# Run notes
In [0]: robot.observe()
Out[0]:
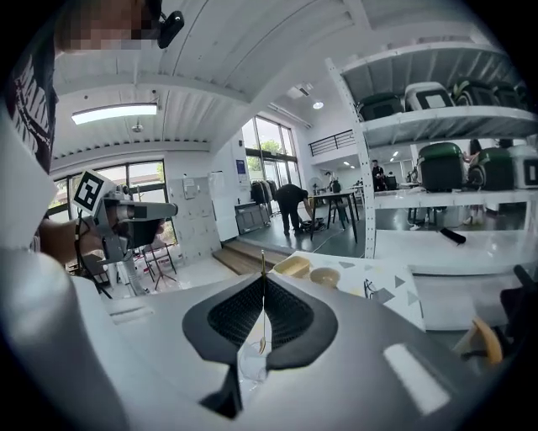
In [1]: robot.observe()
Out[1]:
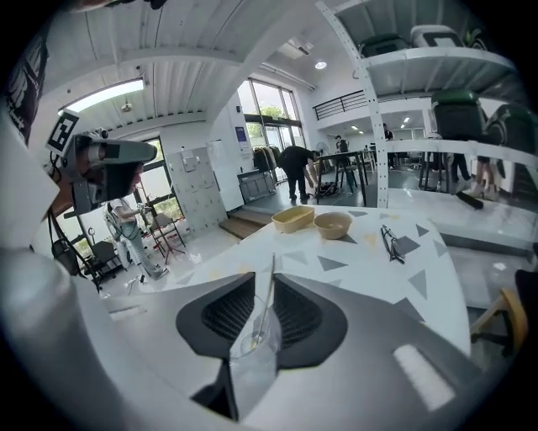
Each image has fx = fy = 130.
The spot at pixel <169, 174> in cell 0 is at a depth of 8.2 feet.
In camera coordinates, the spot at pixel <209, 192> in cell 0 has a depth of 8.8 feet.
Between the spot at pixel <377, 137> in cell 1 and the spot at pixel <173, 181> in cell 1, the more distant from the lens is the spot at pixel <173, 181> in cell 1.
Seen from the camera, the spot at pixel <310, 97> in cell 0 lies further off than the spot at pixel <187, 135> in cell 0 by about 6.2 feet.
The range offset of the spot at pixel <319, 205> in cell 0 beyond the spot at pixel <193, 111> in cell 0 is 12.7 feet.
